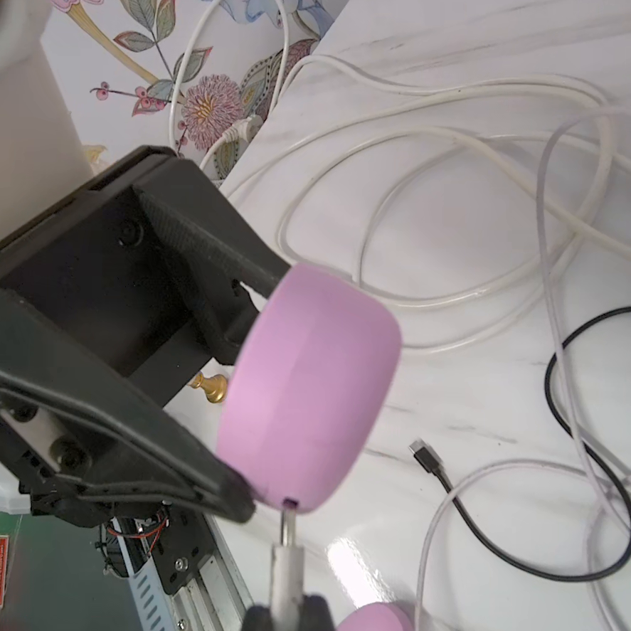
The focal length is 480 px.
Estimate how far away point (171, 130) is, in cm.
62.6
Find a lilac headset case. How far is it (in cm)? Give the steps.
Position in the image: (324, 341)
Endpoints: (255, 493), (355, 288)
Apparent size = sqrt((355 - 255)**2 + (493 - 288)**2) = 228 px
Real size ~ 4.1 cm
Distance from the camera = focal length * real size / apparent size = 480 * 4.1 / 228 = 8.6 cm
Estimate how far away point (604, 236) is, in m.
0.310
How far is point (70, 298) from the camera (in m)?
0.132
